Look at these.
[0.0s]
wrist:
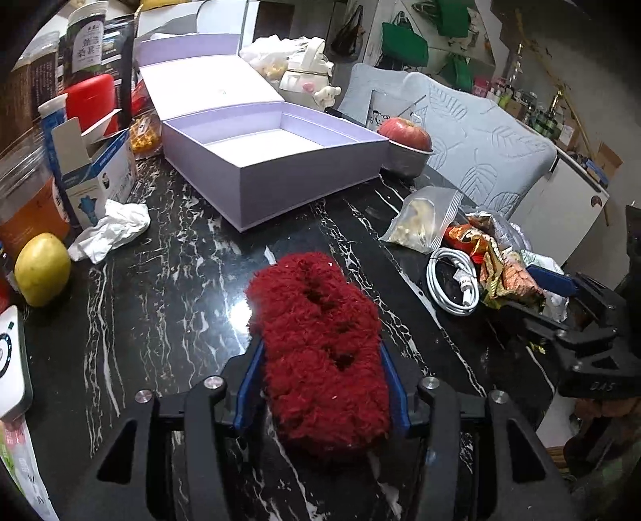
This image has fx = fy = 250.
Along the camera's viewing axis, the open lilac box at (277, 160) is 173 mm out.
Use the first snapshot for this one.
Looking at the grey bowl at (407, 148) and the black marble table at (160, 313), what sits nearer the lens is the black marble table.
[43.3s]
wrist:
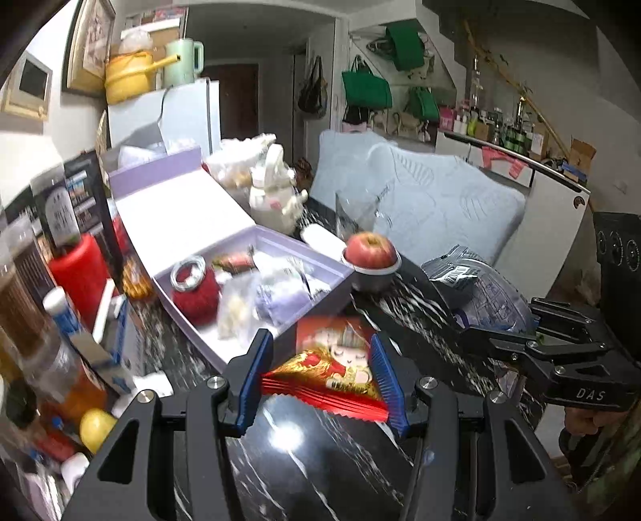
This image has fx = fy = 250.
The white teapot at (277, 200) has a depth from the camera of 453 mm.
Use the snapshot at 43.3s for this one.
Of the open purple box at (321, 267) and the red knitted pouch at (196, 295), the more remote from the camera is the open purple box.
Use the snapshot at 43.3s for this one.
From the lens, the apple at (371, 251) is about 350 mm away.
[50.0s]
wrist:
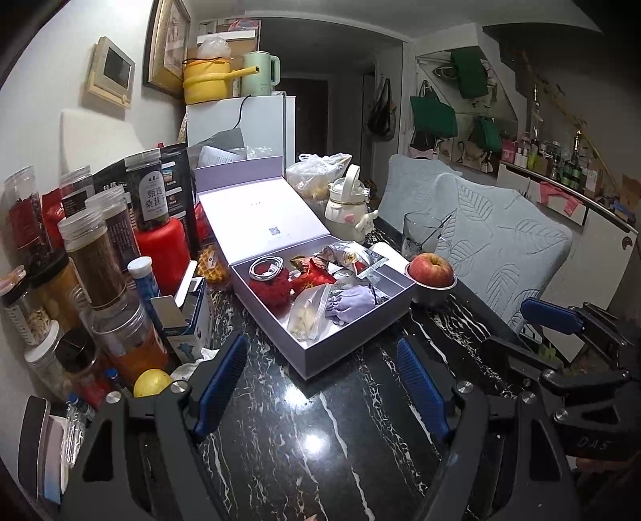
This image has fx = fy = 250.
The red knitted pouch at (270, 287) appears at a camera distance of 365 mm.
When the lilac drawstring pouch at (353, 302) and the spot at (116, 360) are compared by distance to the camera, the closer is the spot at (116, 360).
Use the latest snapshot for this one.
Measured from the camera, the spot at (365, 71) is 2323 mm away.
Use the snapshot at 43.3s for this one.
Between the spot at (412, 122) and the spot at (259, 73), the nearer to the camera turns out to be the spot at (412, 122).
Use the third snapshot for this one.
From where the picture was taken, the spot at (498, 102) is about 1643 mm away.
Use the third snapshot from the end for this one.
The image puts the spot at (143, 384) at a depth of 102 mm.
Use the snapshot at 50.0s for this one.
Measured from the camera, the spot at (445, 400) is 66 mm away.
